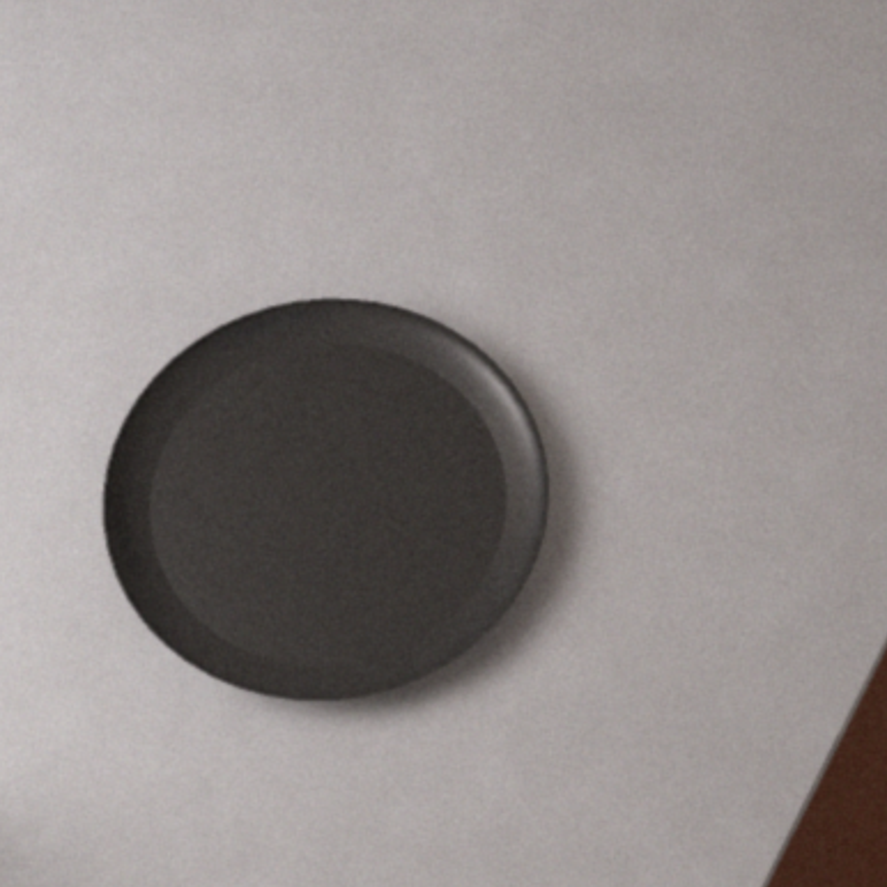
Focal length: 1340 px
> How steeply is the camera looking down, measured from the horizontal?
Approx. 62°
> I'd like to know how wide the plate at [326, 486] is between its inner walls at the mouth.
Approx. 7.0 in
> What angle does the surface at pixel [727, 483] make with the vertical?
Approx. 90°
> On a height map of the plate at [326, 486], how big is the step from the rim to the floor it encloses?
Approx. 0.4 in
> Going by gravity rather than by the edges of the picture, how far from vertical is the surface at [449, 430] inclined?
Approx. 90°
